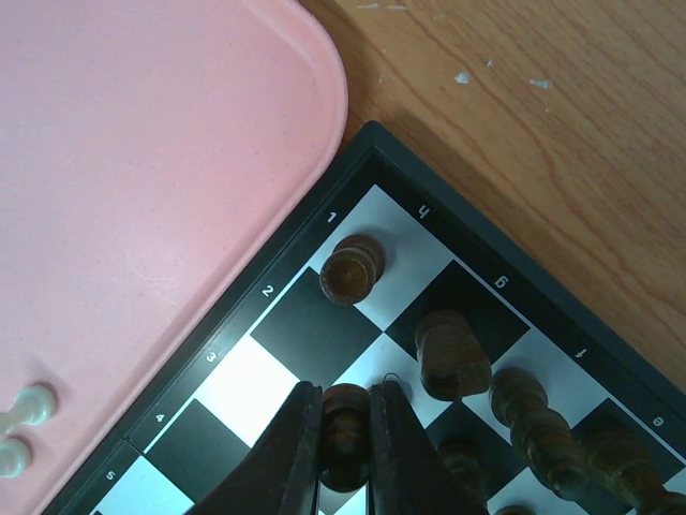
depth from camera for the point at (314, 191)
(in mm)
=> 131
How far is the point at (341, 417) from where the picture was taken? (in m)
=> 0.091
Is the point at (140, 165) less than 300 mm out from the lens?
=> yes
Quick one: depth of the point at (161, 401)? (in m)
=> 0.148
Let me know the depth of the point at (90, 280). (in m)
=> 0.160
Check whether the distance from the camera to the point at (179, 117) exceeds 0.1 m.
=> yes
